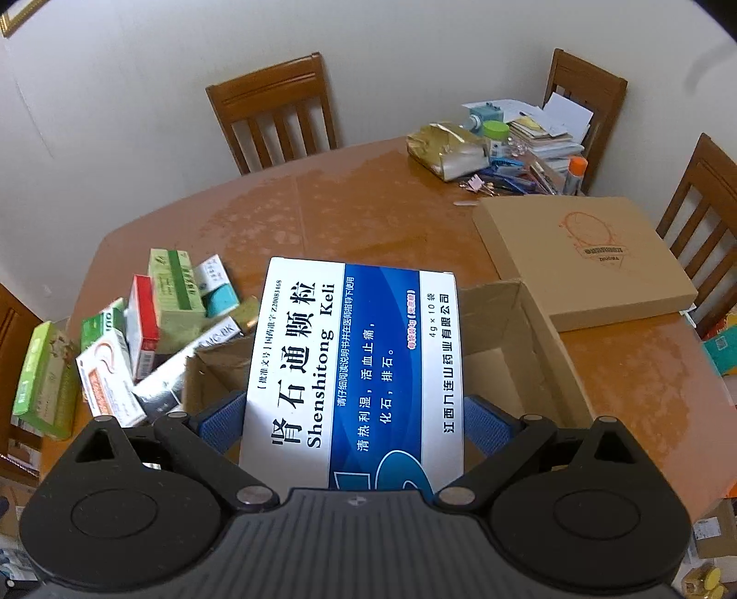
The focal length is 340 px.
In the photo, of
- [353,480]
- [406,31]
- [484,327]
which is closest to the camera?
[353,480]

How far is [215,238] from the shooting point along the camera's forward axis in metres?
0.523

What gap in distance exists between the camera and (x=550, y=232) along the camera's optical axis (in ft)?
1.248

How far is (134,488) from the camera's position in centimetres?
5.1

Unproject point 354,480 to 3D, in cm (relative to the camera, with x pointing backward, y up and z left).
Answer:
(-10.8, -5.6, 0.1)

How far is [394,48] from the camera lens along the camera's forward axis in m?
0.841

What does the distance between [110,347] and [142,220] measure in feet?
1.349

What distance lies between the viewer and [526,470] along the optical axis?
0.217ft

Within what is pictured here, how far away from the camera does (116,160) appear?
965 millimetres

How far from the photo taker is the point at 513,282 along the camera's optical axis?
254 millimetres

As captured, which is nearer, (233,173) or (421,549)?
(421,549)

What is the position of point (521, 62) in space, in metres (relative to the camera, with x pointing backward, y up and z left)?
(-0.854, 0.895, -0.576)

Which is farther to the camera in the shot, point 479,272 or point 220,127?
point 220,127

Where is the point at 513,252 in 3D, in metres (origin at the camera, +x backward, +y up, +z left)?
(-0.367, 0.076, -0.182)

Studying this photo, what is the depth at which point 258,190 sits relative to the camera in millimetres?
592

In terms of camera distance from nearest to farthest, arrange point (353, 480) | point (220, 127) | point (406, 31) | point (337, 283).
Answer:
point (353, 480)
point (337, 283)
point (406, 31)
point (220, 127)

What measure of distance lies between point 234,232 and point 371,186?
0.783 feet

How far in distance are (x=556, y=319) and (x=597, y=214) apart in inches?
8.66

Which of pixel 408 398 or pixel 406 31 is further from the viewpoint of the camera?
pixel 406 31

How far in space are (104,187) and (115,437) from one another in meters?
1.463

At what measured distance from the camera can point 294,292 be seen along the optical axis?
0.131 metres

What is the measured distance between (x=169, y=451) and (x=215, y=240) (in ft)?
1.681

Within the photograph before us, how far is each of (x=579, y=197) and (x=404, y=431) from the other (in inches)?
19.50
